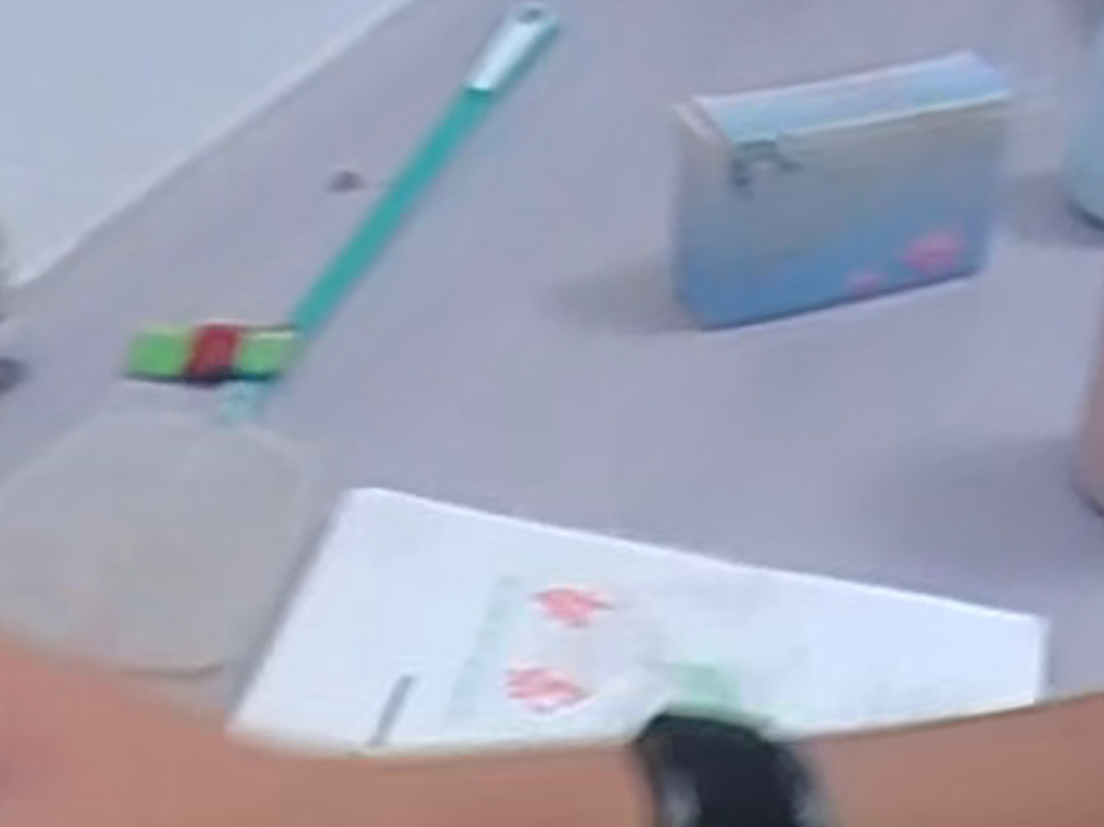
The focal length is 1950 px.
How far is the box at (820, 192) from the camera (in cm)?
84.1
